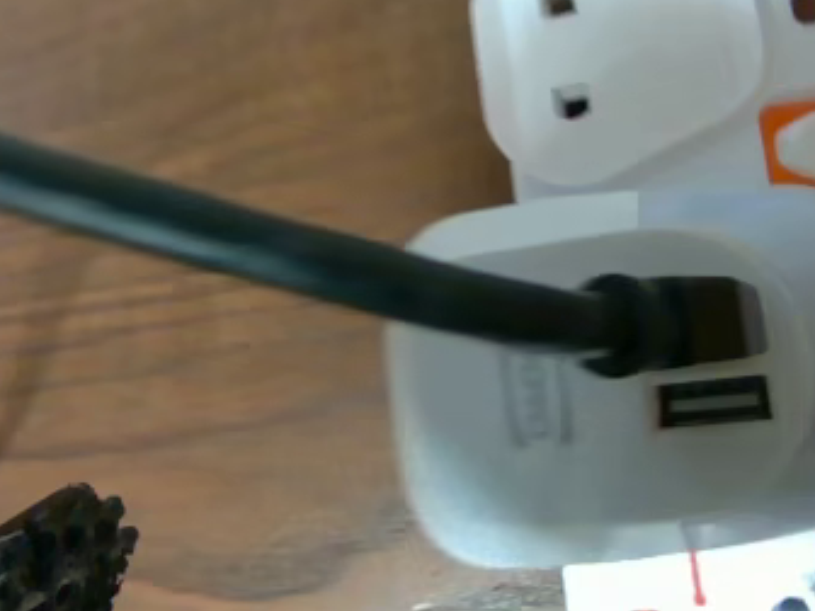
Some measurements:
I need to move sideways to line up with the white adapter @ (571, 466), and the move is 1.2 cm right.
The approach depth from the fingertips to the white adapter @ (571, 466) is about 0.7 cm.
